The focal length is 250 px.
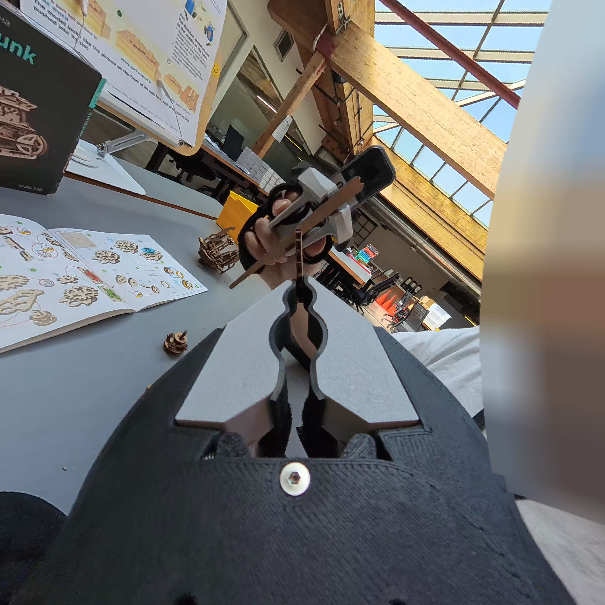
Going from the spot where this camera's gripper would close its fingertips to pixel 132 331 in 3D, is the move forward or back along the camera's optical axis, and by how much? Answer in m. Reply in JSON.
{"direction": "forward", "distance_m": 0.121}

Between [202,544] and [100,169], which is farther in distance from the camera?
[100,169]

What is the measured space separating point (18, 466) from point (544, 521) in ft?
1.181

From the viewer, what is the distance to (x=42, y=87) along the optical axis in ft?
0.859

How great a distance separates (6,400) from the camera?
0.546 feet

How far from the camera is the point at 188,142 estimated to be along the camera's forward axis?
1.754 ft

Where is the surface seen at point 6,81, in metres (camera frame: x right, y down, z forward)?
(-0.281, -0.210, 0.241)

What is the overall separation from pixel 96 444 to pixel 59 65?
0.366 metres

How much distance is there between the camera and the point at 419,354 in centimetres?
41.4

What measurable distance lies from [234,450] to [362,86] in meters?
5.425

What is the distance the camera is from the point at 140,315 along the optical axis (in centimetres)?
29.7

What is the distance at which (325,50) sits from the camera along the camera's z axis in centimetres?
408.5

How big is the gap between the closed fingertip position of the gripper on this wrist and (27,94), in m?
0.356

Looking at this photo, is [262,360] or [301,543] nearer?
[301,543]

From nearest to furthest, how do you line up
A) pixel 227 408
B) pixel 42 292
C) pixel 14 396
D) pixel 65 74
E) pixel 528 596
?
pixel 528 596 → pixel 227 408 → pixel 14 396 → pixel 42 292 → pixel 65 74

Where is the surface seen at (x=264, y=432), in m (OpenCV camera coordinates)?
(-0.012, 0.039, 0.076)

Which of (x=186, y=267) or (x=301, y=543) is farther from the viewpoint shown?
(x=186, y=267)

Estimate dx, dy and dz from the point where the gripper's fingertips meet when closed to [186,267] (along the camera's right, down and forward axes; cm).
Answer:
(-20.6, -4.8, 29.9)

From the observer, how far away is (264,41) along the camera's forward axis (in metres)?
4.612

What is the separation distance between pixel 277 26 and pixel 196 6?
6.140m

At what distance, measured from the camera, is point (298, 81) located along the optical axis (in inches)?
168.61

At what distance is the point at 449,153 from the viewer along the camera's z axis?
3887 millimetres

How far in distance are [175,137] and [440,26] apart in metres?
6.714

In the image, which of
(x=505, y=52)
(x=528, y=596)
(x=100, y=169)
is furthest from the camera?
(x=505, y=52)

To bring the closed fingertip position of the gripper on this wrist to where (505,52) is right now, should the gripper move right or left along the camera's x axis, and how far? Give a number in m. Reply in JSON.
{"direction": "right", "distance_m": 3.746}

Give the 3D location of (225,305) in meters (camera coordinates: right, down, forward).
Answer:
(-0.136, 0.005, 0.447)

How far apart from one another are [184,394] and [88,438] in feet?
0.583
